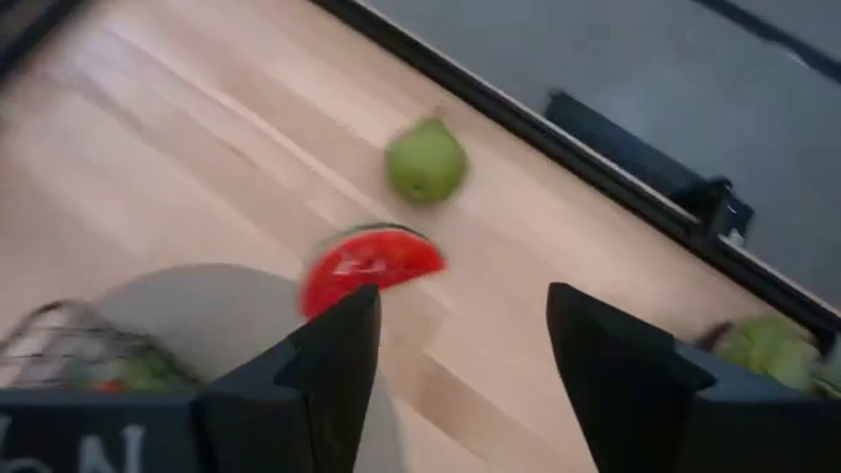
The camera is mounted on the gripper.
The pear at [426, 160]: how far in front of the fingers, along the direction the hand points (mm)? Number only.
298
